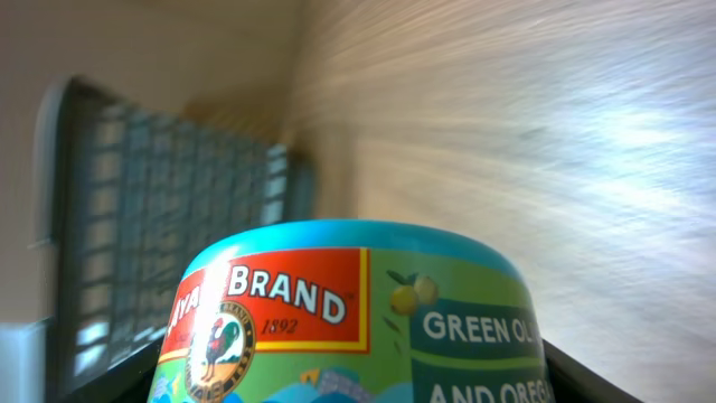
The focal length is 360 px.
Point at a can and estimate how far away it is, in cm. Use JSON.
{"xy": [341, 311], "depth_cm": 4.6}
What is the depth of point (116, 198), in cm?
38.1
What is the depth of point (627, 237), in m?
0.120
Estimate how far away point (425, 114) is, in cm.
24.2
